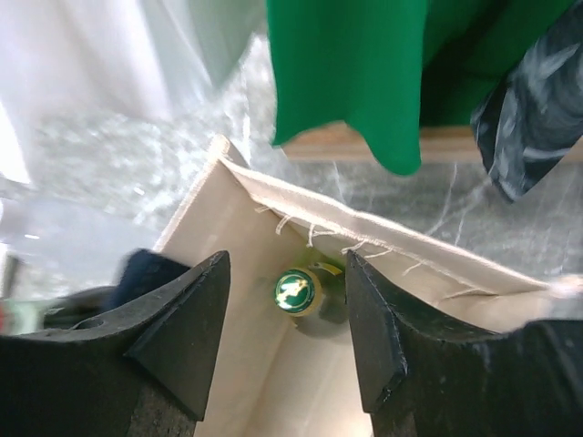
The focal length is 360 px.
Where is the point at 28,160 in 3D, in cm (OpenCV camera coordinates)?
(-11.3, -2.3, 14.8)

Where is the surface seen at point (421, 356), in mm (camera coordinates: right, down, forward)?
(20, 22, 57)

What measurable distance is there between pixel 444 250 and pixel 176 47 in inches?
6.46

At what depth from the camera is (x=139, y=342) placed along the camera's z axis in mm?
68

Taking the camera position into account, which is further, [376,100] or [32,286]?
[32,286]

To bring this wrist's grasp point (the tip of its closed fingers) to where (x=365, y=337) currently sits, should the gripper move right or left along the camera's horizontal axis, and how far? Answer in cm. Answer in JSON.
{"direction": "right", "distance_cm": 2.4}

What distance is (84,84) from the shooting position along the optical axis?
0.184 metres

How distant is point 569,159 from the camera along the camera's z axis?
364 millimetres

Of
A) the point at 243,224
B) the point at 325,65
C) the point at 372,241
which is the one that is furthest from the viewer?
the point at 325,65

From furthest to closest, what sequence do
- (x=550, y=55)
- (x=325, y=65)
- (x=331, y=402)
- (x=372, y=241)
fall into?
(x=331, y=402), (x=550, y=55), (x=325, y=65), (x=372, y=241)

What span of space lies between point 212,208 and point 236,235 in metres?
0.024

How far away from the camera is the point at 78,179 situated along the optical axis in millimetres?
497

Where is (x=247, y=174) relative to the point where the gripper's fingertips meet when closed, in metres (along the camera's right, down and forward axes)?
(-0.017, -0.037, 0.006)

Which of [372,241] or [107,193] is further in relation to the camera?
[107,193]

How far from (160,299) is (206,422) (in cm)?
22.4

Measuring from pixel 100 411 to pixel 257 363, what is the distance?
285mm

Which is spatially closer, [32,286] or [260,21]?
[260,21]

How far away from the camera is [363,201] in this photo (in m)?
0.405

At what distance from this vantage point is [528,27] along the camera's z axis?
325 mm

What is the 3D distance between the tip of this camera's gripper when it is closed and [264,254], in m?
0.070

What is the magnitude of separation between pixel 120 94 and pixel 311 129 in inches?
5.33

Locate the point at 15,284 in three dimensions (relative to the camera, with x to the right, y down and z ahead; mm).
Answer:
(-378, 91, 472)

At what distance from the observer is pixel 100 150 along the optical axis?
0.502 m

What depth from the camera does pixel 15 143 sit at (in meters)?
0.143

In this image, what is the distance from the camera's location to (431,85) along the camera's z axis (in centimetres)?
38.6

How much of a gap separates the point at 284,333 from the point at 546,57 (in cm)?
31.8

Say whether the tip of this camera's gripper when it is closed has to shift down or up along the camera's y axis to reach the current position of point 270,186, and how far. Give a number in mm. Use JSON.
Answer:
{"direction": "up", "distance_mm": 32}
